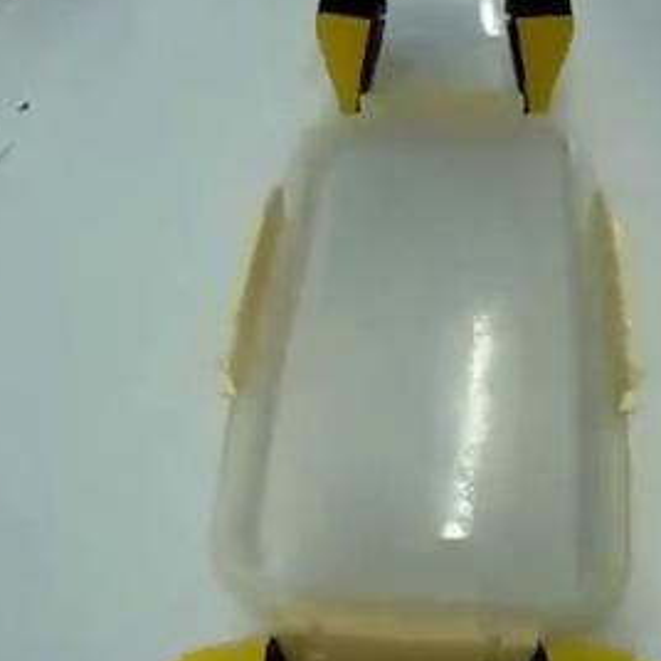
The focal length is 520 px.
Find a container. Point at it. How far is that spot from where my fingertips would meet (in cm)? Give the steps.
Where the fingertips would meet: at (397, 598), depth ~ 12.4 cm
Container: at (425, 504), depth ~ 14.2 cm
Ahead = object depth - fingertip depth = 14.2 - 12.4 = 1.8 cm
Right of the fingertips ~ 0.8 cm
Down from the fingertips ~ -2.1 cm
Straight-line distance = sqrt(ahead**2 + right**2 + down**2) = sqrt(1.8**2 + 0.8**2 + (-2.1)**2) = 2.9 cm
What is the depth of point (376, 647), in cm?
11.6
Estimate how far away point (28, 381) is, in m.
0.175
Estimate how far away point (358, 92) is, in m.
0.178
